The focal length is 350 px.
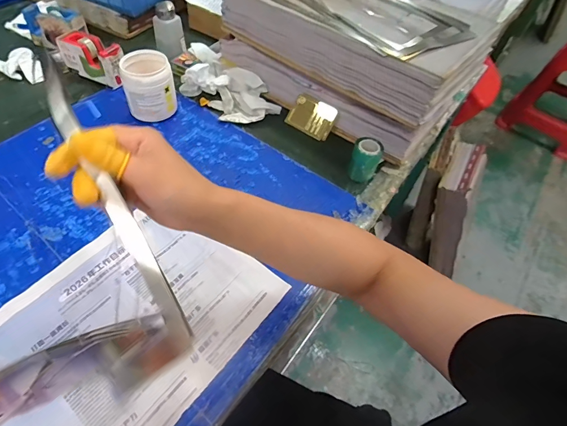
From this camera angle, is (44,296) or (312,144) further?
(312,144)

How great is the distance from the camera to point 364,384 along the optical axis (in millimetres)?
1168

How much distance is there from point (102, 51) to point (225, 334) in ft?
2.107

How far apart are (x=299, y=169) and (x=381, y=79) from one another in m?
0.199

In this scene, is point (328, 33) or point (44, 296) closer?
point (44, 296)

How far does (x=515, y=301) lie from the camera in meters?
1.437

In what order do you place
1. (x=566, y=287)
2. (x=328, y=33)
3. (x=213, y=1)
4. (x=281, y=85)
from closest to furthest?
(x=328, y=33) < (x=281, y=85) < (x=213, y=1) < (x=566, y=287)

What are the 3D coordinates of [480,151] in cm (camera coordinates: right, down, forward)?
(62.5, -19.8, 117.5)

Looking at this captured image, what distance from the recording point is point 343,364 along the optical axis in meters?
1.194

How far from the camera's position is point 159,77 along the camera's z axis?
61.8cm

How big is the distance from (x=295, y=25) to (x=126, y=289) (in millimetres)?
522

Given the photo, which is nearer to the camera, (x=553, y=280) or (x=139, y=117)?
(x=139, y=117)

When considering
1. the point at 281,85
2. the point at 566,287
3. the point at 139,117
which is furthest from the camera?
the point at 566,287

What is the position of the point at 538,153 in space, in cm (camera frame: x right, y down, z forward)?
(124.4, -29.0, 183.5)

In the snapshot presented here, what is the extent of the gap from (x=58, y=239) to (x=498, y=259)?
1.602 meters

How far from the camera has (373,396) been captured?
1.150 metres

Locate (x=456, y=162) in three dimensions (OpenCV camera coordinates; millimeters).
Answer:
(551, -162, 1173)

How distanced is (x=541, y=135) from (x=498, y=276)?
0.846 meters

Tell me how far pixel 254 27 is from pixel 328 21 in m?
0.155

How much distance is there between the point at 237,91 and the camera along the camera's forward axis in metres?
0.741

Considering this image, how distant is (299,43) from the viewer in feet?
2.068

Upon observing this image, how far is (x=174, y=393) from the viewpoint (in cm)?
39.9

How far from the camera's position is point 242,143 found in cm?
66.3
